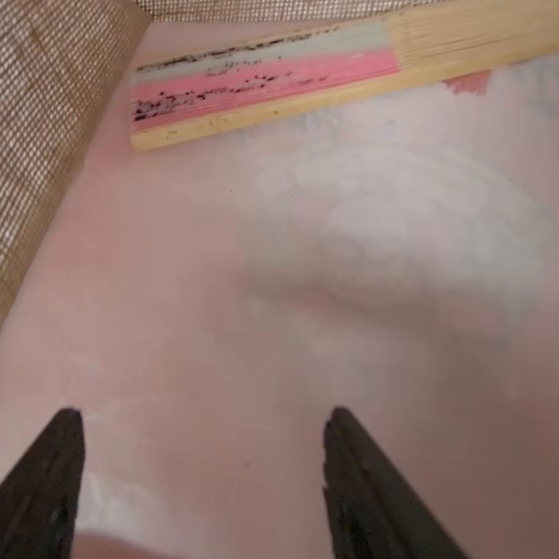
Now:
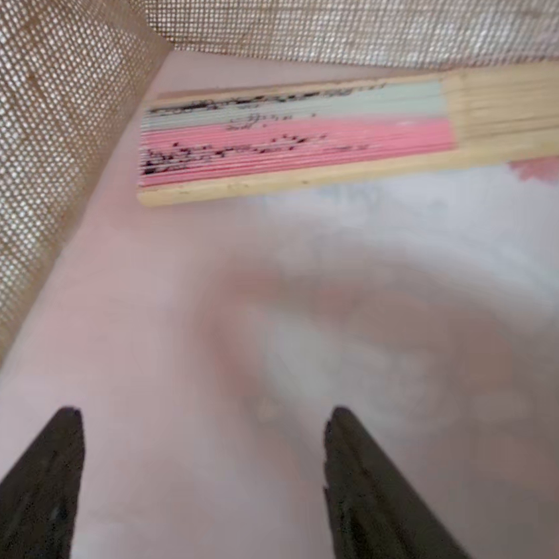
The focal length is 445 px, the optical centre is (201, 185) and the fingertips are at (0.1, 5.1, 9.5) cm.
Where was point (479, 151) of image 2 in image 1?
[418, 70]
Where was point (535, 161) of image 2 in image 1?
[465, 77]
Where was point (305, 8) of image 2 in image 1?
out of view
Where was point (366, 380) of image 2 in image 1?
[338, 271]
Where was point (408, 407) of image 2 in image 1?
[375, 287]
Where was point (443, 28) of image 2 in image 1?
out of view
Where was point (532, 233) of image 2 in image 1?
[466, 135]
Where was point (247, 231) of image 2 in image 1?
[229, 163]
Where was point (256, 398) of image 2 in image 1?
[246, 295]
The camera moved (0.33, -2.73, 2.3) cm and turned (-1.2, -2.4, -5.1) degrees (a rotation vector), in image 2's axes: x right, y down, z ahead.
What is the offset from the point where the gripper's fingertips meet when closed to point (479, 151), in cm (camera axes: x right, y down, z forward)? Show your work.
Match in image 1: (418, 70)
Lens distortion: small, but non-square pixels can throw off triangulation
Estimated depth ~ 15.2 cm
Right of the camera = (x - centre x) * depth / focal length = (479 - 201) * 15.2 / 445 = 9.5 cm
Down from the camera = (y - centre y) * depth / focal length = (151 - 185) * 15.2 / 445 = -1.2 cm
From the fingertips = (right, down, depth) - fingertips = (9.5, -1.2, 15.2) - (0.1, 5.1, 9.5) = (9.4, -6.3, 5.7) cm
Would the fingertips close on that exact spot? no
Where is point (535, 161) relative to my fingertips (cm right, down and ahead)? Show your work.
Match in image 1: (465, 77)
Lens distortion: small, but non-square pixels can throw off triangulation
Estimated depth ~ 15.9 cm
Right of the camera = (x - centre x) * depth / focal length = (535 - 201) * 15.9 / 445 = 11.9 cm
Down from the camera = (y - centre y) * depth / focal length = (161 - 185) * 15.9 / 445 = -0.9 cm
From the fingertips = (right, down, depth) - fingertips = (11.9, -0.9, 15.9) - (0.1, 5.1, 9.5) = (11.8, -6.0, 6.4) cm
Would the fingertips close on that exact spot? no
